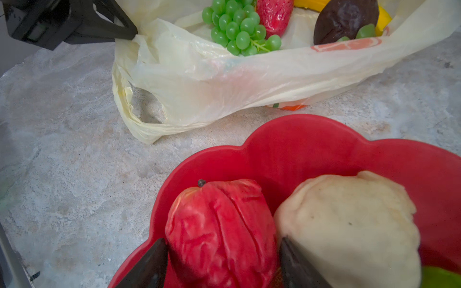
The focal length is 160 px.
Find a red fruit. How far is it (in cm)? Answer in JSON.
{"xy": [219, 229], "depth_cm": 7.9}
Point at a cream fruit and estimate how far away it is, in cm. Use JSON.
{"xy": [349, 224], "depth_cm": 8.0}
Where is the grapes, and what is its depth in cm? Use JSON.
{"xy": [237, 27], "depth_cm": 21.2}
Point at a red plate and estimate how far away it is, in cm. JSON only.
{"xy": [299, 139], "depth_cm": 13.0}
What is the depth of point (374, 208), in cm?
8.2
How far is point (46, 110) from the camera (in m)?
0.260
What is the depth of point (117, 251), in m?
0.158
